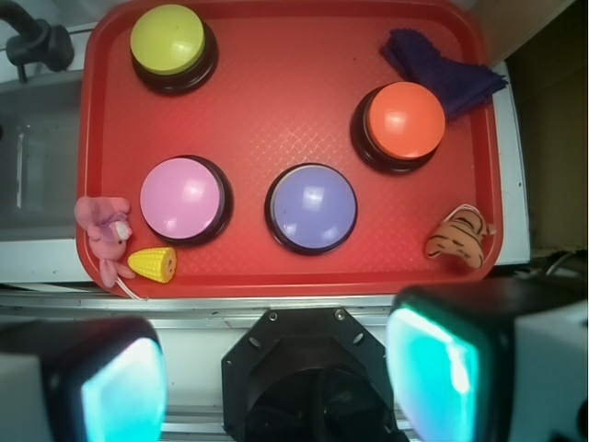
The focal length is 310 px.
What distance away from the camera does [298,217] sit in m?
0.258

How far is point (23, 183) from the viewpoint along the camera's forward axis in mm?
293

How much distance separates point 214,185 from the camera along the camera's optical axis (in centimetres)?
25.9

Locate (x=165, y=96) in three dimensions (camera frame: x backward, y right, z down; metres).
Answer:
(-0.295, -0.114, -0.128)

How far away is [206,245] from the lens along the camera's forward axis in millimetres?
289

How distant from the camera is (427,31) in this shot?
0.990 ft

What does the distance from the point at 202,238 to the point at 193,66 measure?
161mm

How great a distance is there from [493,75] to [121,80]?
0.369 meters

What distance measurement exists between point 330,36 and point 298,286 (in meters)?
0.251

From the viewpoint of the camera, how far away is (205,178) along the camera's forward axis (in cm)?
25.8

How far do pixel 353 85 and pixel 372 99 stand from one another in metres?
0.042

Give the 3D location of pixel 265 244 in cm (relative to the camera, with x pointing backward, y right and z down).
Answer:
(-28.9, -1.3, 1.8)

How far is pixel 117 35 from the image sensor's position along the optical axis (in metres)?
0.298

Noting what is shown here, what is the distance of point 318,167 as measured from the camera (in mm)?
264

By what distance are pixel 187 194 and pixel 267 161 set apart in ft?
0.272

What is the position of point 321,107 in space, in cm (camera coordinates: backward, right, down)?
(-29.3, 4.1, -11.5)

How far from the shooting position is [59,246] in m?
0.290

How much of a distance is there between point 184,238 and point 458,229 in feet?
0.785
